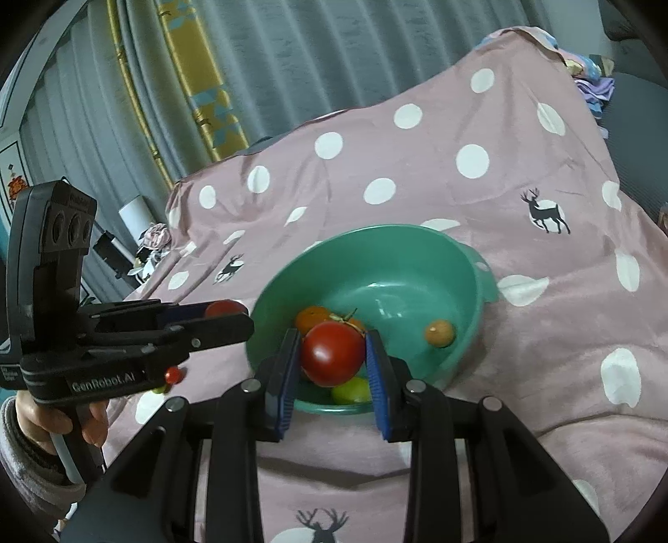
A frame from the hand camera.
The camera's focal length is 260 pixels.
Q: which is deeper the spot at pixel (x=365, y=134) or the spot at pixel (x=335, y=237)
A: the spot at pixel (x=365, y=134)
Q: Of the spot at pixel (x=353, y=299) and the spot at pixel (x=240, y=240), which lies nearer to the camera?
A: the spot at pixel (x=353, y=299)
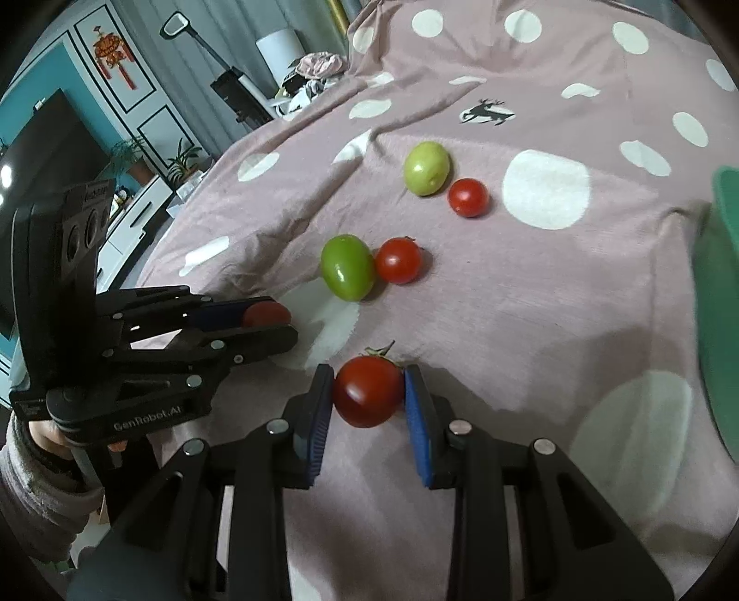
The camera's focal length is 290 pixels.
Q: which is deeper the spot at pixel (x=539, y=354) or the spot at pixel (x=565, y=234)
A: the spot at pixel (x=565, y=234)
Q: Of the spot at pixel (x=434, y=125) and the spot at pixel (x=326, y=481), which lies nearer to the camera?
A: the spot at pixel (x=326, y=481)
